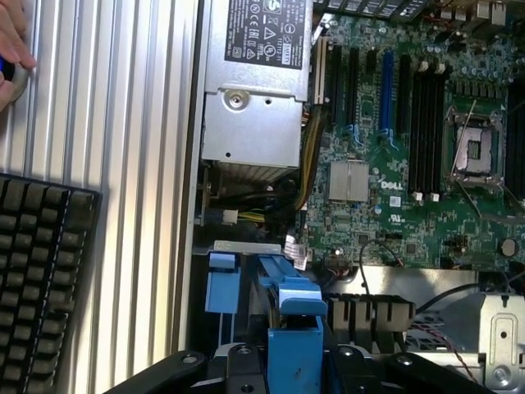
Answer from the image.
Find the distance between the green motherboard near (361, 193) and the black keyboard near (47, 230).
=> 320 millimeters
